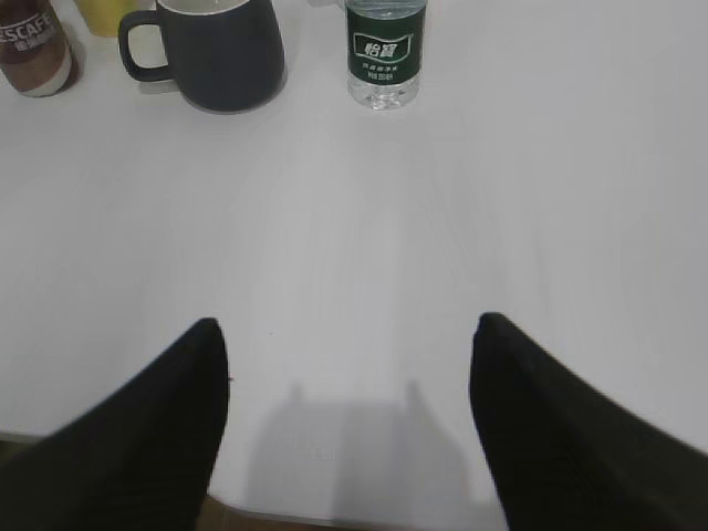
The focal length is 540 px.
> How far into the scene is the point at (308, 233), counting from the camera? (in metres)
Approximately 0.343 m.
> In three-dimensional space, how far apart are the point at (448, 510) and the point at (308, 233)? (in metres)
Looks like 0.175 m.
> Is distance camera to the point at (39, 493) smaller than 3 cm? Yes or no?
no
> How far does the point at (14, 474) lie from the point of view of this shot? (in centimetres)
The camera is 6.6 cm from the point at (14, 474).
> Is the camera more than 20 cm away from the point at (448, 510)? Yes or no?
yes
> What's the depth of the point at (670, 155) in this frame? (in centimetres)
It's 37.1 cm away.
